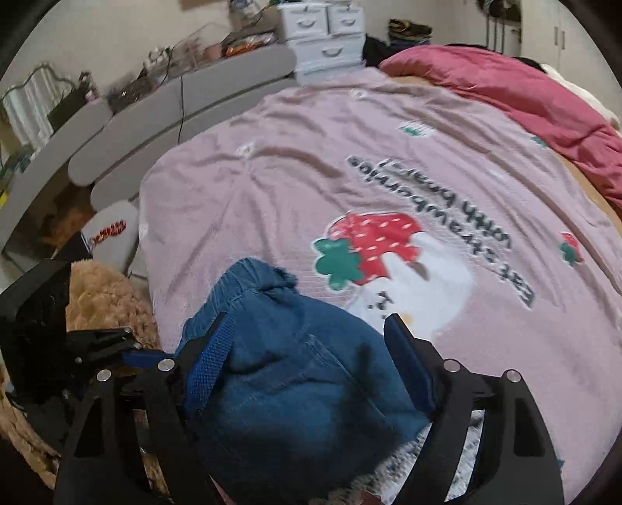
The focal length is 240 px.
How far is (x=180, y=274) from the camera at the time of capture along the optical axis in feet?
0.75

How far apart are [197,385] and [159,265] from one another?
221 mm

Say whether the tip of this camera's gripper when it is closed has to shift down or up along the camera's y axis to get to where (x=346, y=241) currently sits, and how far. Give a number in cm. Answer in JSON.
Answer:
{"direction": "up", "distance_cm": 5.0}

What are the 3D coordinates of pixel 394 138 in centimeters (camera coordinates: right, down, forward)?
(12.0, -16.7, 29.4)

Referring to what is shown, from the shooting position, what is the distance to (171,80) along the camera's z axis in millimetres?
718

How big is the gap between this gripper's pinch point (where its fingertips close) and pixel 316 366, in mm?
30

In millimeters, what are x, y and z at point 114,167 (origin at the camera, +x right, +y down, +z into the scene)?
(-861, -390, 733)

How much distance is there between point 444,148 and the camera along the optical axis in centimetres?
28.2

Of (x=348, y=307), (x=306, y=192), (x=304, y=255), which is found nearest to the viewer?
(x=348, y=307)

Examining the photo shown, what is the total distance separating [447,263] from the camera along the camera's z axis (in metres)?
0.20

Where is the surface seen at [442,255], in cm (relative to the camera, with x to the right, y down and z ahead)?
(12.7, 0.0, 20.4)

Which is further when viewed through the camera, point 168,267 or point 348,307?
point 168,267

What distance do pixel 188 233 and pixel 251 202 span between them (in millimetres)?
83

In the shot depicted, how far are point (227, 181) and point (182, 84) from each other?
0.86 metres

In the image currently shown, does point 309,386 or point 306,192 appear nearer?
point 309,386

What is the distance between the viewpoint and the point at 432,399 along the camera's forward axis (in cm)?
6.2

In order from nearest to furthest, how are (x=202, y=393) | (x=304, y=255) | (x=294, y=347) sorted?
(x=202, y=393) → (x=294, y=347) → (x=304, y=255)

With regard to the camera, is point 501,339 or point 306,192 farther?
point 306,192

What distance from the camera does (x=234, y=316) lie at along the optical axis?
137 mm

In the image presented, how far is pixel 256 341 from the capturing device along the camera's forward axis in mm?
130

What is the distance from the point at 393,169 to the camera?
0.868 feet

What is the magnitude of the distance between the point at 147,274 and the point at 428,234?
12.86 inches

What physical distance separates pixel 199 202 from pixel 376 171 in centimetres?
22.5

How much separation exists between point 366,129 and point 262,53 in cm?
92.7

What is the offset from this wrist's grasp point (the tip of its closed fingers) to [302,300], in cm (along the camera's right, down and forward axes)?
(-0.6, -0.9, 1.6)

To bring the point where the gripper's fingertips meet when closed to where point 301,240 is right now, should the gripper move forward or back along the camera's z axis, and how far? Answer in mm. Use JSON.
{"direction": "forward", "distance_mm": 98}

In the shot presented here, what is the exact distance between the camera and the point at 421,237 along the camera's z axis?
220mm
